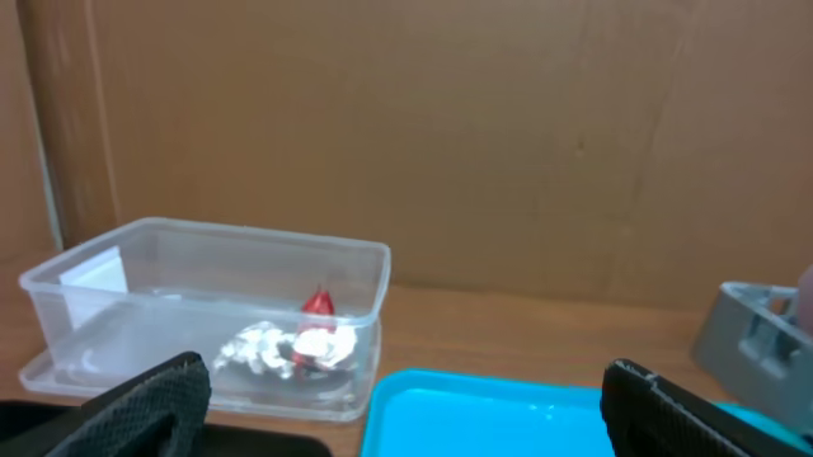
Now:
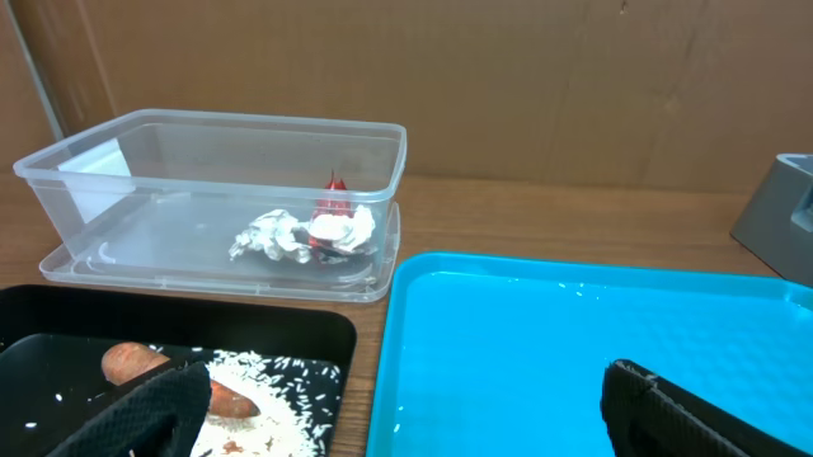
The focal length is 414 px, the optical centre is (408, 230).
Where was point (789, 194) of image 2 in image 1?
[735, 322]
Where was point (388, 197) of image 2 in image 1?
[370, 322]
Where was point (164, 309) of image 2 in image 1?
hidden
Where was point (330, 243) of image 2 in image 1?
[313, 358]
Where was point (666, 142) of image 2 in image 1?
[627, 263]
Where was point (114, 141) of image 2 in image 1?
[116, 248]
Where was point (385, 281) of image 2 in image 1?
[363, 399]
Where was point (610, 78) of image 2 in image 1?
[574, 206]
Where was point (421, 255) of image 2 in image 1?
[399, 373]
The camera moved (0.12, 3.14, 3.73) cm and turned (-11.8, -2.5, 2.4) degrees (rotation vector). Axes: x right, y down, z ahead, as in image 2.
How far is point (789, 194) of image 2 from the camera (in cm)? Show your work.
Same point in image 1: (735, 322)
Lens distortion: small
Corrected for the turn = (735, 322) rotated by (11.8, 2.5, -2.4) degrees = (760, 223)
Parallax in x = 760 − 789 = -29 px
Pixels from centre = 760 − 408 = 352 px
Depth = (focal length × move right − pixels from centre × move ahead) ÷ parallax = (414 × 0.12 − 352 × 3.73) ÷ (-29) = (49.68 − 1312.96) ÷ (-29) = -1263.28 ÷ (-29) = 43.6 cm
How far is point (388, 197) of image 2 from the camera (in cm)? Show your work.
Same point in image 1: (370, 322)
Lens distortion: small
Corrected for the turn = (370, 322) rotated by (11.8, 2.5, -2.4) degrees = (391, 236)
Parallax in y = 236 − 197 = 39 px
Pixels from centre = 236 − 230 = 6 px
Depth = (focal length × move down − pixels from centre × move ahead) ÷ parallax = (414 × 3.14 − 6 × 3.73) ÷ 39 = (1299.96 − 22.38) ÷ 39 = 1277.58 ÷ 39 = 32.8 cm
